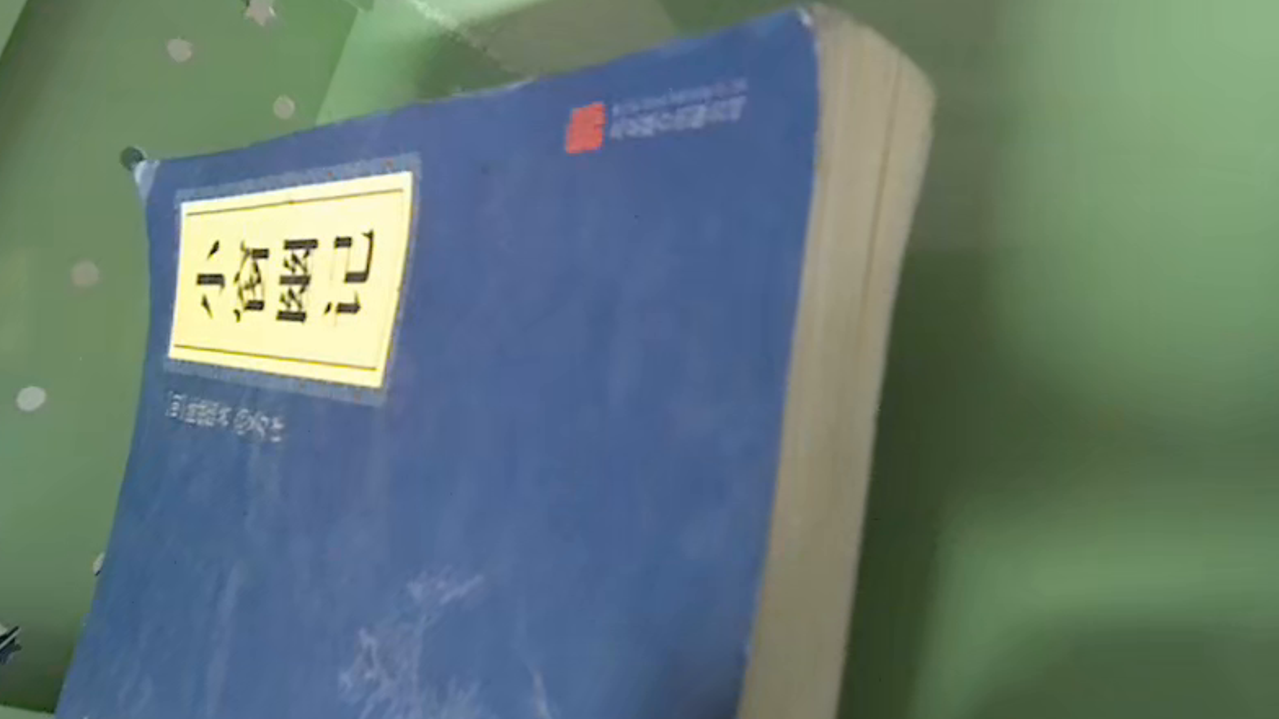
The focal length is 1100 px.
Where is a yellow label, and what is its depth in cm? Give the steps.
Pixel: (294, 263)
Edges: (281, 375), (298, 184)
Size in pixels = √((298 − 281)² + (375 − 184)²) = 192 px
Real size ≈ 3.2 cm
Depth = focal length × real size ÷ size in pixels = 1100 × 3.2 ÷ 192 = 18.3 cm
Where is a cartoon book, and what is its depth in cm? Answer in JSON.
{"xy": [478, 589], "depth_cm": 13.3}
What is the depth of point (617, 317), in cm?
12.6
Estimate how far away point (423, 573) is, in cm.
14.3
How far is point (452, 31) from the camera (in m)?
0.268
